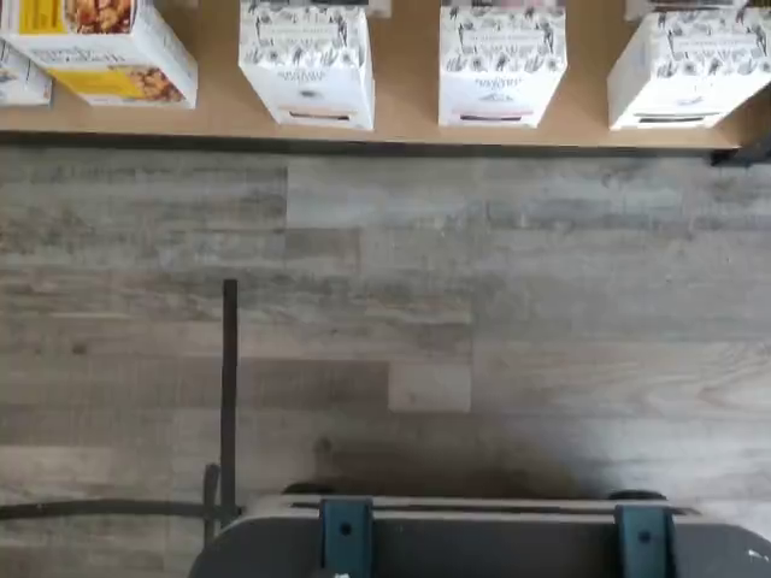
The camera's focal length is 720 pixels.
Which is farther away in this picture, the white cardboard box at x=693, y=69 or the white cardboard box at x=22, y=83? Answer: the white cardboard box at x=22, y=83
